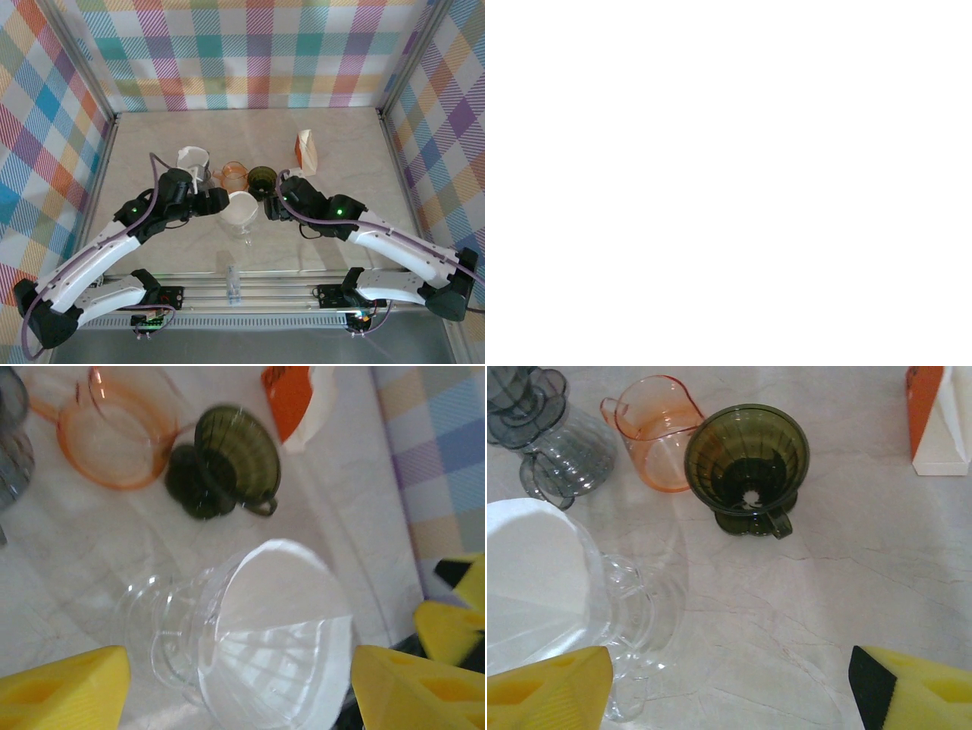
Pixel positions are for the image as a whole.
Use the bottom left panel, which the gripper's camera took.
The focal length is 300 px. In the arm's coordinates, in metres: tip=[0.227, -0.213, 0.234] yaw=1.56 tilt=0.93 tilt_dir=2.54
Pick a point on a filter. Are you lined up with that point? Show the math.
Filter: pixel (287, 615)
Spot straight below the gripper: (91, 642)
Offset right in the image ≈ 0.087 m
Offset up in the image ≈ 0.019 m
Image right, in the arm's axes = (cos(yaw), sin(yaw)) = (cos(1.56), sin(1.56)) = (0.011, 1.000)
Image up, in the arm's axes = (-sin(yaw), cos(yaw)) = (-1.000, 0.011)
Move = offset right * image right + offset up * image up = 0.087 * (0.011, 1.000) + 0.019 * (-1.000, 0.011) = (-0.018, 0.087) m
Target = tip + move = (0.227, -0.213) + (-0.018, 0.087) = (0.209, -0.126) m
Length of the move = sqrt((-0.018)^2 + 0.087^2) = 0.089 m
Lined up (within 0.02 m)? 0.089 >= 0.02, so no
